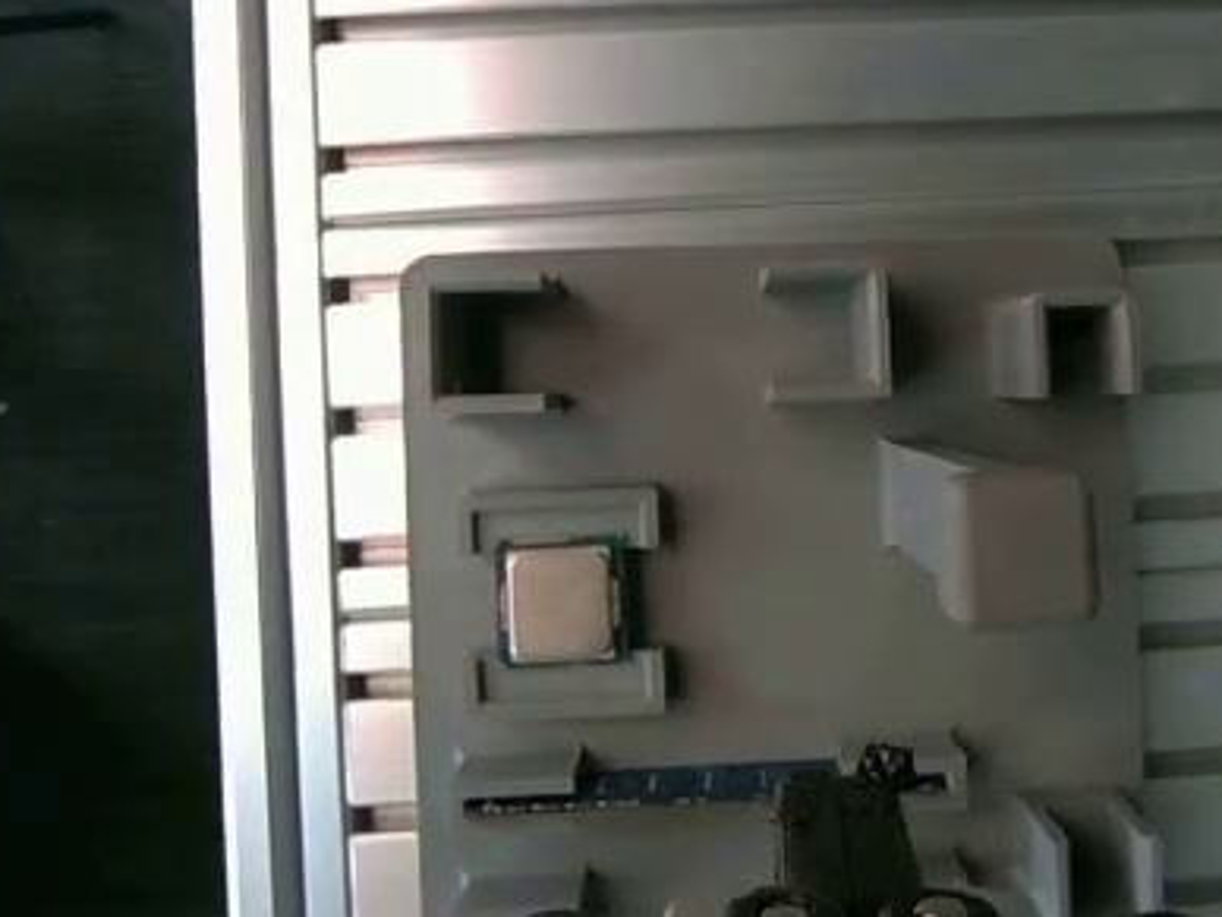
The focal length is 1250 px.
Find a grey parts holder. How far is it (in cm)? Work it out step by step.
Position in the image: (741, 379)
Edges: (413, 610), (1130, 589)
Size in pixels = √((1130 − 413)² + (610 − 589)²) = 717 px
True size ≈ 21.7 cm
Distance = focal length × true size / size in pixels = 1250 × 21.7 / 717 = 37.8 cm
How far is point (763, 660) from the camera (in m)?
0.374
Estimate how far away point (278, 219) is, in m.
0.380
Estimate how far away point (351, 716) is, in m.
0.376
